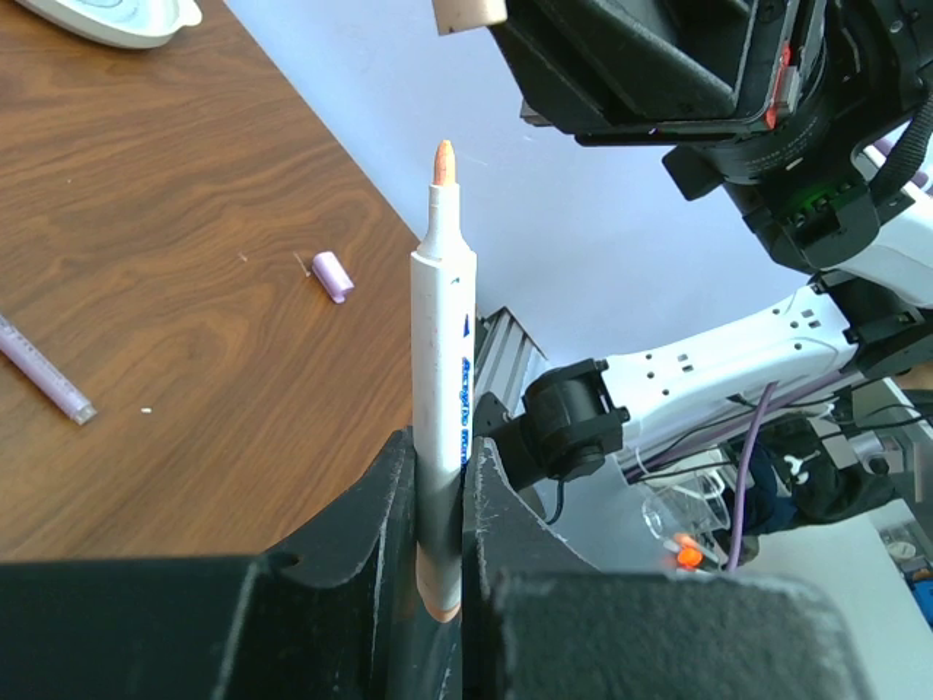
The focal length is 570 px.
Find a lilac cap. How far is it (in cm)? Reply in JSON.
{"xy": [328, 270], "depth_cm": 49.9}
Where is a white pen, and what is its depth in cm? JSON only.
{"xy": [442, 261], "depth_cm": 10.2}
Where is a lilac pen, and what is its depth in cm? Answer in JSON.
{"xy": [18, 349], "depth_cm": 27.5}
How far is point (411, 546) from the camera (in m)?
0.109
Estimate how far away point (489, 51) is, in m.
0.645
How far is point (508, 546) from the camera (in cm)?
8.0
